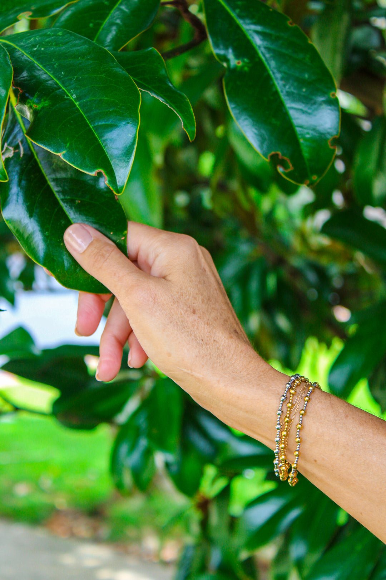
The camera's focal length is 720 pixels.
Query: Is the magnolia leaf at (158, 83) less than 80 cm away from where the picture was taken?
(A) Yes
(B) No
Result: A
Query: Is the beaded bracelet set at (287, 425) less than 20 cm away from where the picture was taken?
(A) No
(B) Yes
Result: A
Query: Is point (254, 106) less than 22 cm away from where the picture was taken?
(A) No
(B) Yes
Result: A
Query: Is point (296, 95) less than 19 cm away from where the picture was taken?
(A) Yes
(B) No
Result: B
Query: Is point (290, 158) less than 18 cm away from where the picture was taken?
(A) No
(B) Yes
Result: A
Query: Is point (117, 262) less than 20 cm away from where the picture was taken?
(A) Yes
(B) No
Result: B
